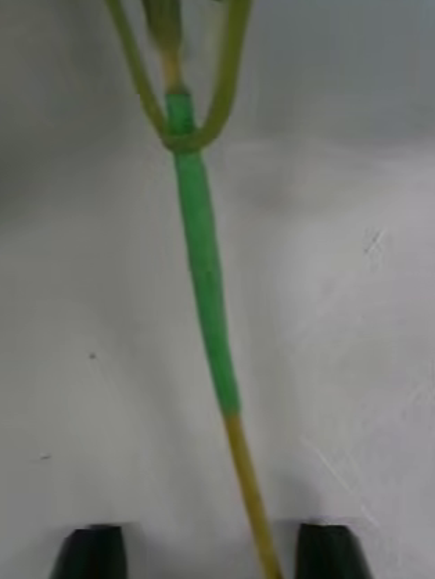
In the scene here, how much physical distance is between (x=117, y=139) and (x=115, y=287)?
2.4cm

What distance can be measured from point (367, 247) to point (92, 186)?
0.153ft

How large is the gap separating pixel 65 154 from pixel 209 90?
0.025 meters

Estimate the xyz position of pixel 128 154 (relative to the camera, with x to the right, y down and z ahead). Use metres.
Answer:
(-0.014, -0.022, 0.086)

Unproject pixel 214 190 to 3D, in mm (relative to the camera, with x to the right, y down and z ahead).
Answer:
(-1, -16, 89)

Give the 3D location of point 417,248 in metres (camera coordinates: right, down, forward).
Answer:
(0.033, -0.007, 0.092)

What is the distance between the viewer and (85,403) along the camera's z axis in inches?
3.73

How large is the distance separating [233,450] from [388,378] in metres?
0.030

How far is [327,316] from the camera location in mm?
94

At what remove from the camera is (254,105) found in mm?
86

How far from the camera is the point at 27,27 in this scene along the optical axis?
3.20 inches

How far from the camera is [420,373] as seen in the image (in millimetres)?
97

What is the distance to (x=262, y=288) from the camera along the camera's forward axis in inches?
3.63

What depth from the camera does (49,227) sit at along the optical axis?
88 millimetres

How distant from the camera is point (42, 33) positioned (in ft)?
0.268

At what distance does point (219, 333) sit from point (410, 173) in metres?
0.041

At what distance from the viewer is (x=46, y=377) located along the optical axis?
93 millimetres

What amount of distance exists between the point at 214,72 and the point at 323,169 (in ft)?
0.076
